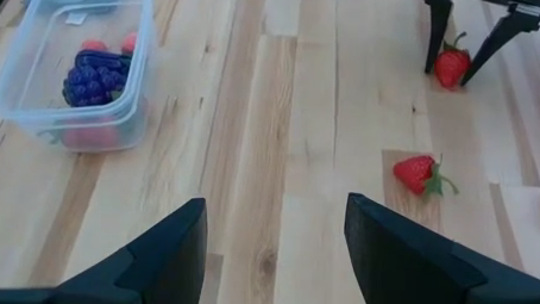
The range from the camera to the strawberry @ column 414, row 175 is 33 centimetres.
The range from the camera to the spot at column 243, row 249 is 32 centimetres.
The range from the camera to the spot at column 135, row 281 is 6 centimetres.
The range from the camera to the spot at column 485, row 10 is 47 centimetres.
